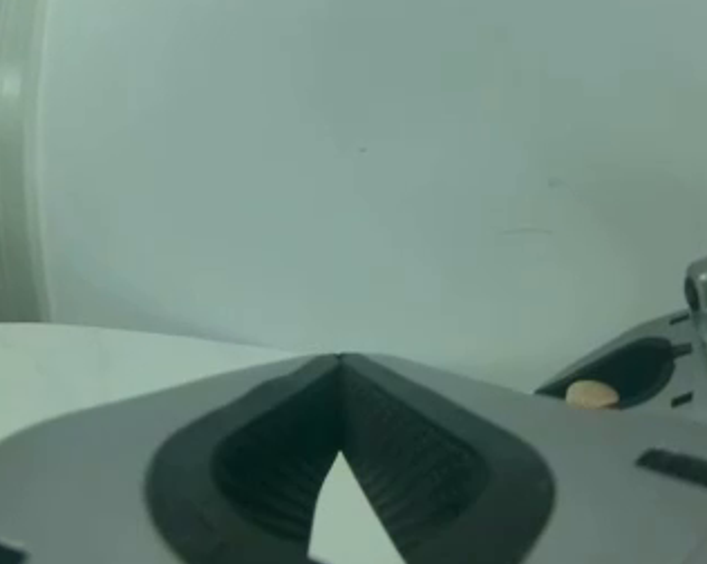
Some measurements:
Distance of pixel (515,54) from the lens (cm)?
It's roughly 23.5 centimetres from the lens.

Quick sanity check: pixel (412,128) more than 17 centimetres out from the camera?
Yes

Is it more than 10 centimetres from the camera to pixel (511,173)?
Yes

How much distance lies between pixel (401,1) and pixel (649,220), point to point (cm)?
That's roughly 31.5 centimetres.

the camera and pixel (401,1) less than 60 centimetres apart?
Yes

